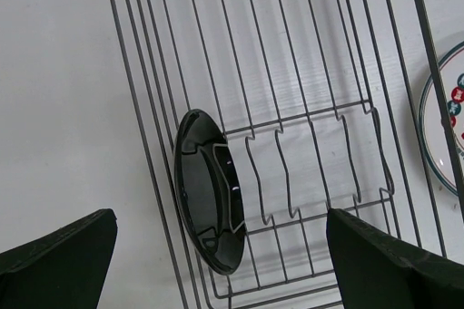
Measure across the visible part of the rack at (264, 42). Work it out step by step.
True size ≈ 30.8 cm
Opposite edges: (147, 162), (415, 102)
Apparent size = √((415 − 147)² + (162 − 102)²) = 275 px
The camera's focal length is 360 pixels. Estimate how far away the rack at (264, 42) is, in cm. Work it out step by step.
Distance = focal length × true size / apparent size = 360 × 30.8 / 275 = 40.3 cm
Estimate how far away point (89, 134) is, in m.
0.39
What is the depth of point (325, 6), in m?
0.40
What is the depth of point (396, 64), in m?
0.40
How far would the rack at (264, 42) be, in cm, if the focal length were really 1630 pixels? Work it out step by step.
Distance = focal length × true size / apparent size = 1630 × 30.8 / 275 = 182.6 cm
